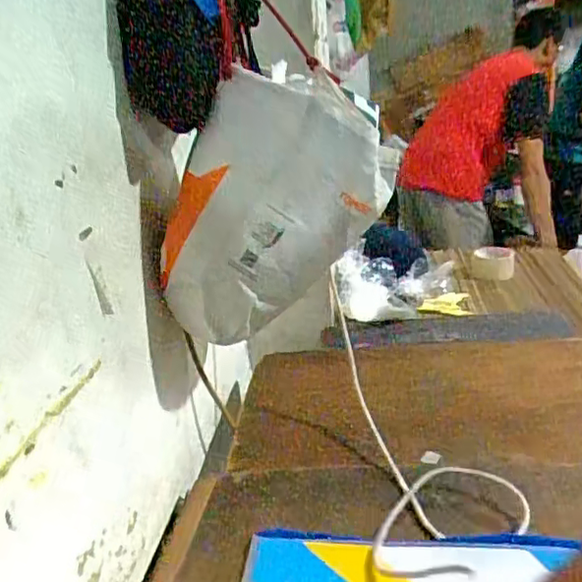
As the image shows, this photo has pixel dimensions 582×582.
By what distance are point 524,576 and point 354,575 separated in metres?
0.166

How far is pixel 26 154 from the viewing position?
0.502m

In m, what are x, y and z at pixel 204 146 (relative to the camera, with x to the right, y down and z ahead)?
(-0.103, -0.173, 0.737)

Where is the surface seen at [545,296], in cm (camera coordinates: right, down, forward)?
(57.4, 1.2, 138.8)

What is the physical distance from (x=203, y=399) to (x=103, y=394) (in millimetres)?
301

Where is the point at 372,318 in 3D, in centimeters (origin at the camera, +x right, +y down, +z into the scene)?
(15.6, 5.2, 118.4)

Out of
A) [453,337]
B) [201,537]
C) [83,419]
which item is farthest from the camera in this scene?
[453,337]

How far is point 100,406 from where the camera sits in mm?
609

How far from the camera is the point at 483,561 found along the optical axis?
61.2 cm

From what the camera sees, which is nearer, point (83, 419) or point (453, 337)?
point (83, 419)

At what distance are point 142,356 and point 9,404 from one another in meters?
0.267

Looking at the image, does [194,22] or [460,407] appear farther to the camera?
[460,407]

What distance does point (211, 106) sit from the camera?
0.702 m

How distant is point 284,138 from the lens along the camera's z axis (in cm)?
69.7

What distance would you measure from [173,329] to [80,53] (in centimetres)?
35.9

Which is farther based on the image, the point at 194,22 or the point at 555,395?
the point at 555,395

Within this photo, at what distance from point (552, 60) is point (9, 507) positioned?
252.2 centimetres

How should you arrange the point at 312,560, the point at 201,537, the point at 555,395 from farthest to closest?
the point at 555,395 > the point at 201,537 > the point at 312,560

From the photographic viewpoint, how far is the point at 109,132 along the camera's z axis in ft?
2.140

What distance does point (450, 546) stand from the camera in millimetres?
652

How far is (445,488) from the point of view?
28.52 inches

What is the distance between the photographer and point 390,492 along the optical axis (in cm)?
76.2

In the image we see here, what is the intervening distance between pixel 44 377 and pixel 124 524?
0.227m
